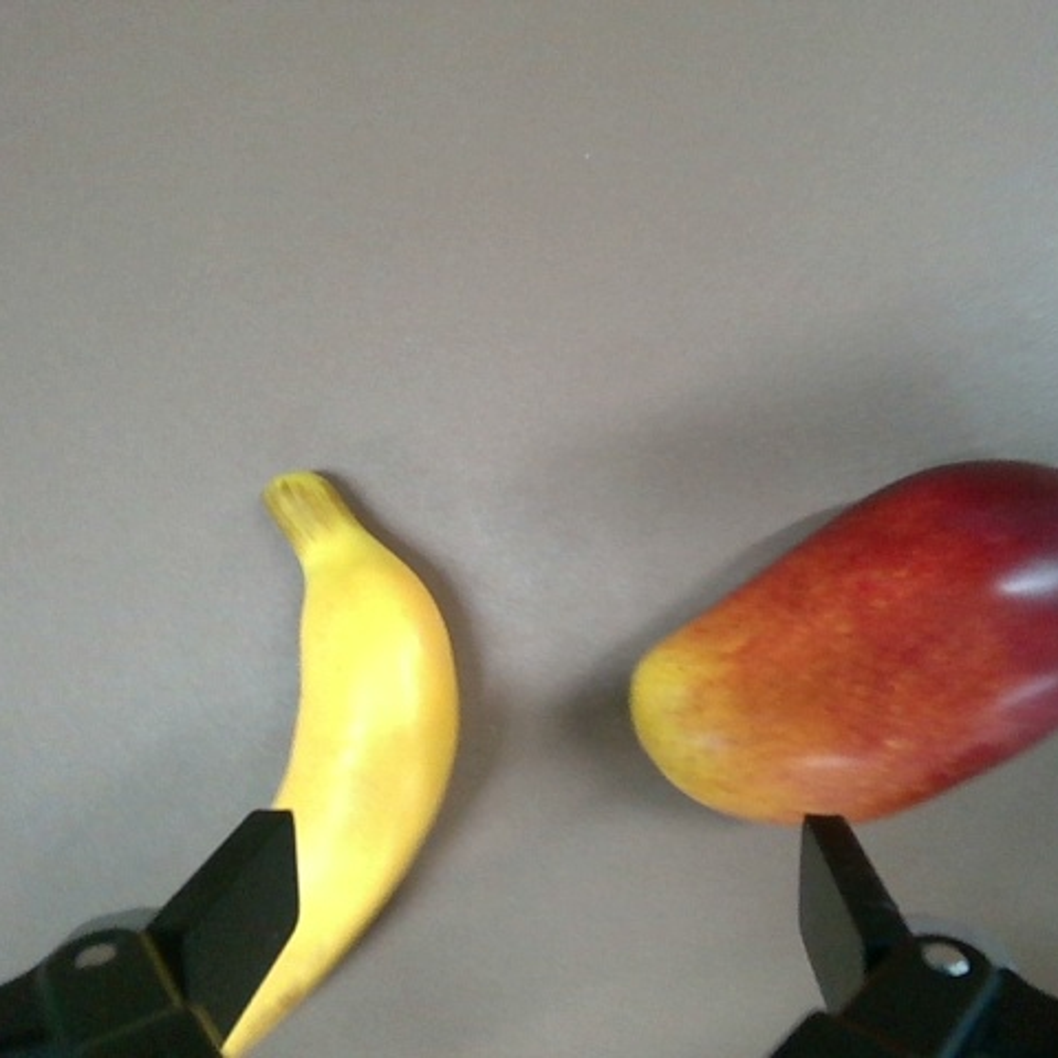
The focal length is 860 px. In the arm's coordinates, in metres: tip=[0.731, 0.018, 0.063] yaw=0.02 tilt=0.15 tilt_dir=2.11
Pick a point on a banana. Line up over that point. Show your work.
Banana: pixel (378, 715)
Where the gripper would land: (584, 777)
Gap right in the image ≈ -0.046 m
Gap up in the image ≈ 0.023 m
Image right, in the arm's axes = (cos(yaw), sin(yaw)) = (cos(0.02), sin(0.02)) = (1.000, 0.020)
Image up, in the arm's axes = (-sin(yaw), cos(yaw)) = (-0.020, 1.000)
Move = gap right × image right + gap up × image up = -0.046 × (1.000, 0.020) + 0.023 × (-0.020, 1.000) = (-0.046, 0.022) m
Goal = tip + move = (0.731, 0.018) + (-0.046, 0.022) = (0.685, 0.040) m
Length of the move = √((-0.046)² + 0.022²) = 0.051 m
Lined up before the move (within 0.02 m)? 0.051 ≥ 0.02, so no
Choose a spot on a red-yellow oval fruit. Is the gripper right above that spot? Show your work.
Red-yellow oval fruit: pixel (979, 596)
Where the gripper would land: (584, 777)
Gap right in the image ≈ 0.086 m
Gap up in the image ≈ 0.049 m
Image right, in the arm's axes = (cos(yaw), sin(yaw)) = (cos(0.02), sin(0.02)) = (1.000, 0.020)
Image up, in the arm's axes = (-sin(yaw), cos(yaw)) = (-0.020, 1.000)
Move = gap right × image right + gap up × image up = 0.086 × (1.000, 0.020) + 0.049 × (-0.020, 1.000) = (0.085, 0.051) m
Goal = tip + move = (0.731, 0.018) + (0.085, 0.051) = (0.816, 0.069) m
Length of the move = √(0.085² + 0.051²) = 0.099 m
Lined up (within 0.02 m)? 0.099 ≥ 0.02, so no
